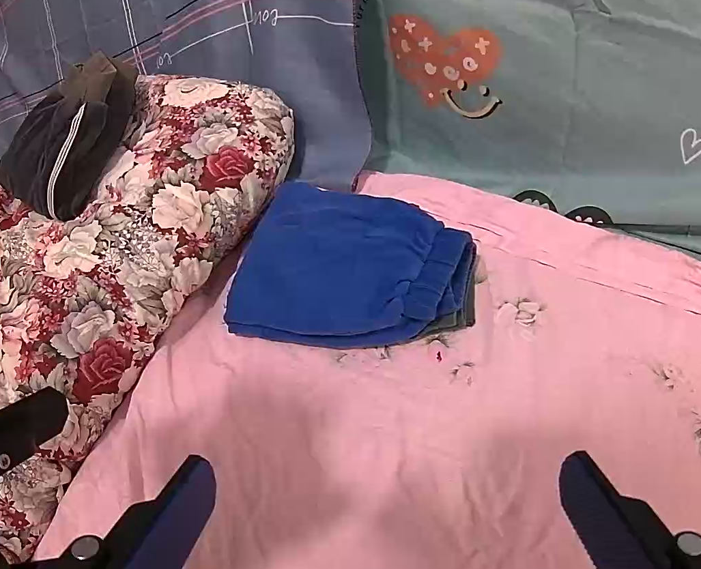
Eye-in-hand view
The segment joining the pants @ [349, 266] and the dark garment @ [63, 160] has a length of 36.8 centimetres.
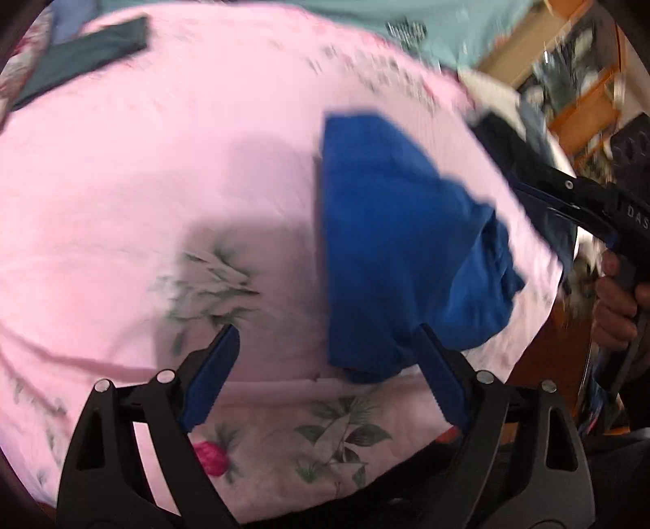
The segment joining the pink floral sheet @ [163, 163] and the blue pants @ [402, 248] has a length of 20.8 centimetres.
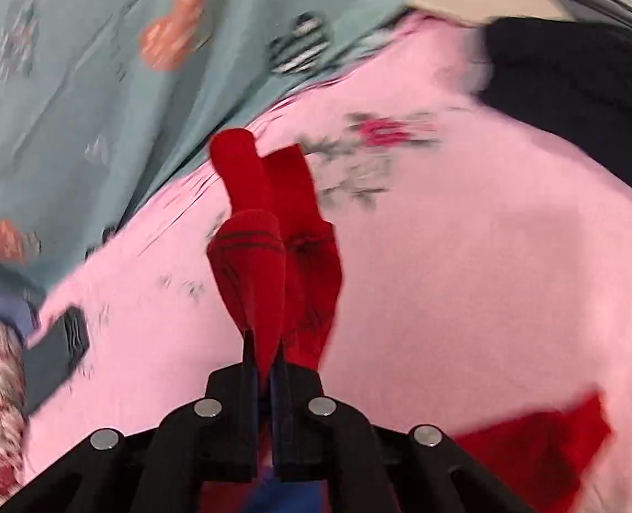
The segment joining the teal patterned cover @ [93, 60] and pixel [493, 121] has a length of 64.0 centimetres.
